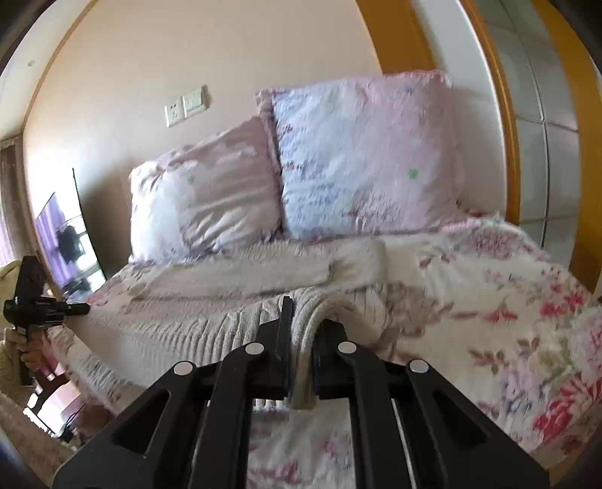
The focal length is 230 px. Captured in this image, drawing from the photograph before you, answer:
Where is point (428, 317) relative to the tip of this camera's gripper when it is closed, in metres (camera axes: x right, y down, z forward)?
(0.150, 0.049, 0.110)

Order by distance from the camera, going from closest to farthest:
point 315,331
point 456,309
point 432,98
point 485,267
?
point 315,331 < point 456,309 < point 485,267 < point 432,98

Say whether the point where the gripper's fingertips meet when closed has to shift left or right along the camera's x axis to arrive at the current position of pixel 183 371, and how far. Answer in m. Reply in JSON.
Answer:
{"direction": "left", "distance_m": 0.042}

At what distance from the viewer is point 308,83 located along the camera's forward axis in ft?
1.70

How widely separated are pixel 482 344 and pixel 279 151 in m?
0.55

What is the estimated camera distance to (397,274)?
1.152 ft

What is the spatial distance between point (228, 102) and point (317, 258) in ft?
1.69

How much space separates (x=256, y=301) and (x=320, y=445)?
235 mm

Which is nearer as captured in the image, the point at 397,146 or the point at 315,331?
the point at 315,331

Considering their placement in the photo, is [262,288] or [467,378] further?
[262,288]

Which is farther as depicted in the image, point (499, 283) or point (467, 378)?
point (499, 283)

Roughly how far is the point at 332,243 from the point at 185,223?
14.16 inches

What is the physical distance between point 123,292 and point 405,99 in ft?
2.67

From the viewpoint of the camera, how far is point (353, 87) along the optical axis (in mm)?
442

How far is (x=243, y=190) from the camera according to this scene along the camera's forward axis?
0.53 meters

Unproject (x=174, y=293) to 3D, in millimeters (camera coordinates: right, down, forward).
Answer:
(-241, 92, 389)

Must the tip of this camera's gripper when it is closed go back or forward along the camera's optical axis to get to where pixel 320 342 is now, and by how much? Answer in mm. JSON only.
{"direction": "back", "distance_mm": 42}

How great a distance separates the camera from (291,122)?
504mm

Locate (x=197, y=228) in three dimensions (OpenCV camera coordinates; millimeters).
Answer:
(-254, -42, 535)

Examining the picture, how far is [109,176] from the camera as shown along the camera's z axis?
69.5 cm

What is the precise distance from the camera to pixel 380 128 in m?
0.44

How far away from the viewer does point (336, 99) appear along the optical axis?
0.45 metres

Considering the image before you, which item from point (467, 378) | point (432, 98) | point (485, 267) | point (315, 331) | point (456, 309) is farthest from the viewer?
point (432, 98)

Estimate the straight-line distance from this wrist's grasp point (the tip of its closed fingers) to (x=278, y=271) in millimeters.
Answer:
294

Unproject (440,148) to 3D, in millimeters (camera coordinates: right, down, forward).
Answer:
(311, -217, 419)

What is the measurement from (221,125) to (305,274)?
0.50m

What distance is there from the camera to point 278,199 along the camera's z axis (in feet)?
1.84
